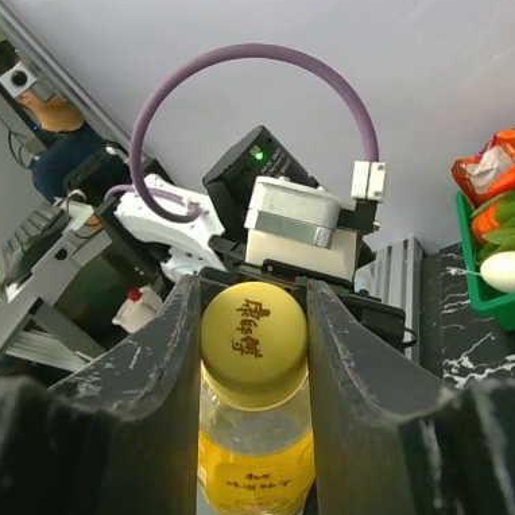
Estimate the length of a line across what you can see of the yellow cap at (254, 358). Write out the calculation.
Actual size ≈ 3.1 cm
Opposite edges: (254, 282), (254, 409)
Size in the image = 409 - 282 = 127 px
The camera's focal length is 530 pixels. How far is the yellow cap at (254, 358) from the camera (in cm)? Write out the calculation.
Distance from the camera = focal length · actual size / size in the image = 530 · 3.1 / 127 = 12.9 cm
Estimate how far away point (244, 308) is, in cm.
13.0
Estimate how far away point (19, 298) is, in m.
2.244
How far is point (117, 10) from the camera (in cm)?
74.5
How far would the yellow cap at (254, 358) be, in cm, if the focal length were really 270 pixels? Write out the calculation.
Distance from the camera = focal length · actual size / size in the image = 270 · 3.1 / 127 = 6.6 cm
